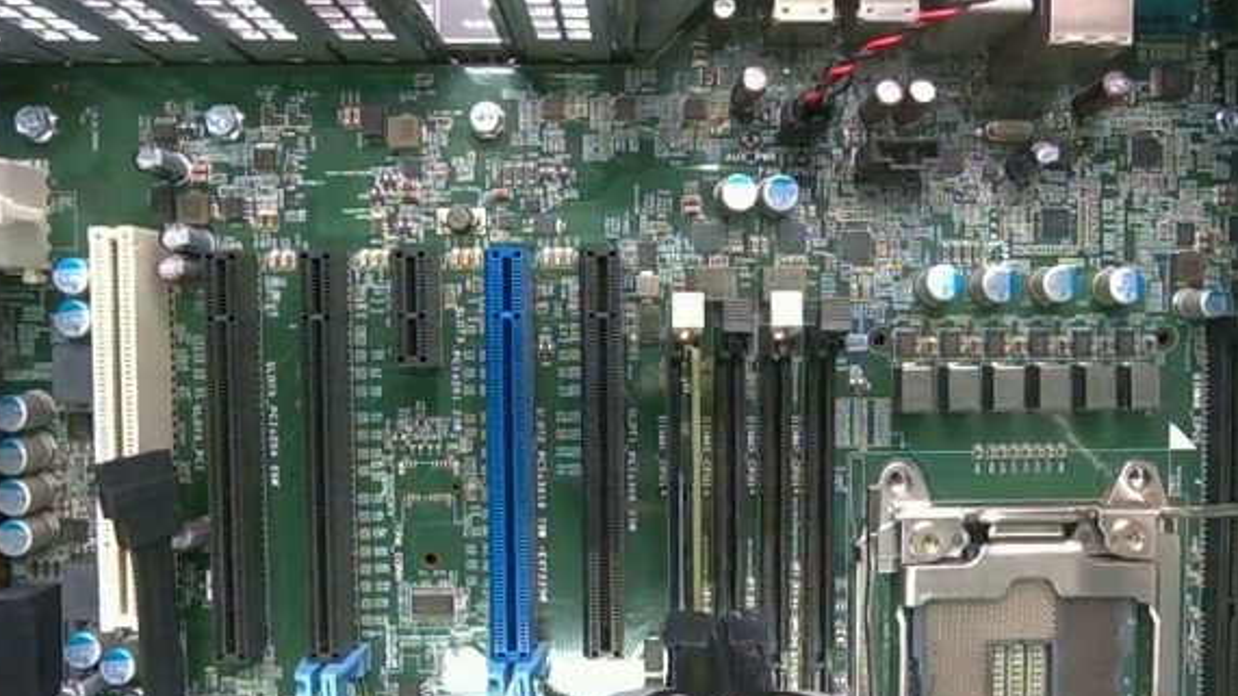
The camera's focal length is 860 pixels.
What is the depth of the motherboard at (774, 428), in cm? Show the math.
Actual span ≈ 27.0 cm
Edge pixels: (17, 467), (1208, 406)
Span in pixels = √((1208 − 17)² + (467 − 406)²) = 1193 px
Depth = focal length × actual span / span in pixels = 860 × 27.0 / 1193 = 19.5 cm
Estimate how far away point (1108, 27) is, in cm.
16.5
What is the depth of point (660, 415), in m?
0.20
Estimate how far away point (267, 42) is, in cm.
17.9
